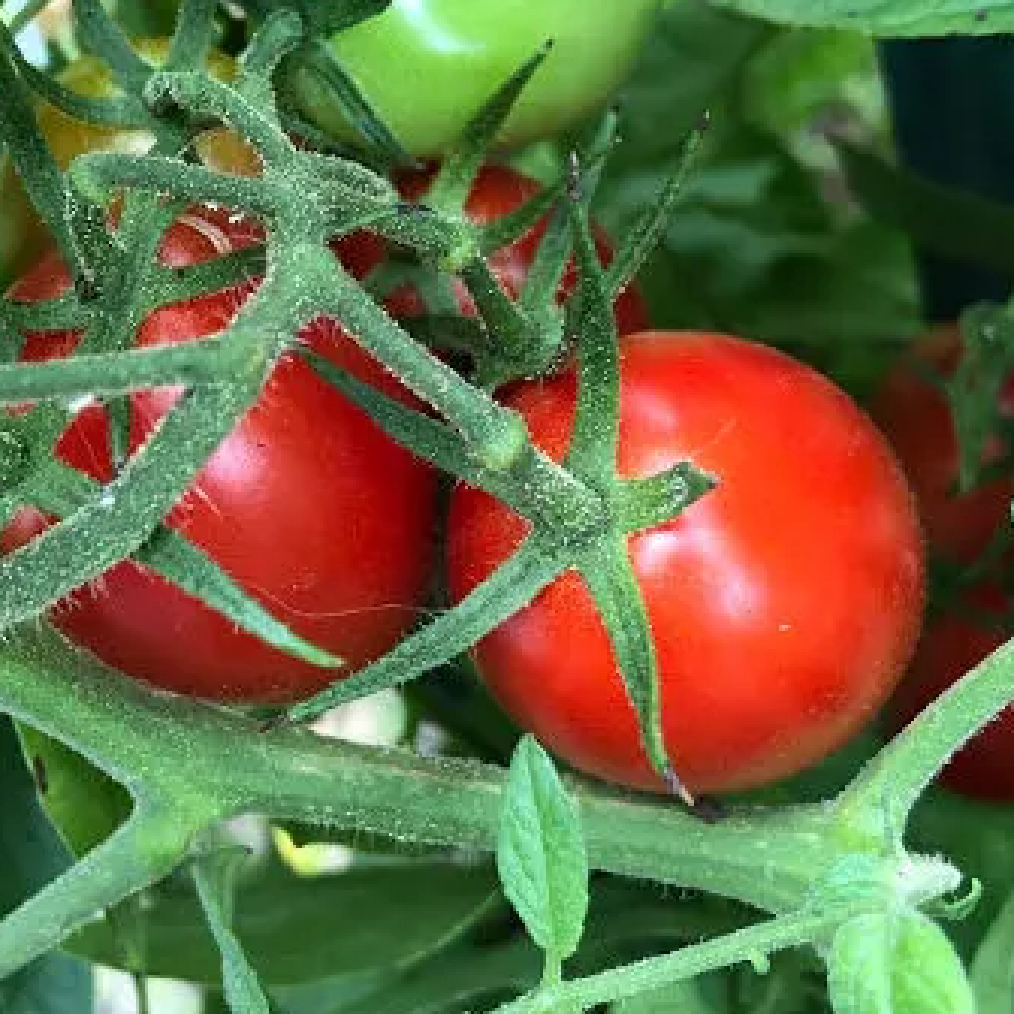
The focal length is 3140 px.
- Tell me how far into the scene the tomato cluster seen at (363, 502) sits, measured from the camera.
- ~23.5 cm
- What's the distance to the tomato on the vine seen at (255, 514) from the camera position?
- ~22.9 cm
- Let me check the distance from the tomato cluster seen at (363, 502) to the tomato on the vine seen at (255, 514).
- ~1.1 cm
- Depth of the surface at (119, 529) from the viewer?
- ~19.3 cm
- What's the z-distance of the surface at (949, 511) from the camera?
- ~29.7 cm
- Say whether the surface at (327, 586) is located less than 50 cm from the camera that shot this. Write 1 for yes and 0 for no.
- 1
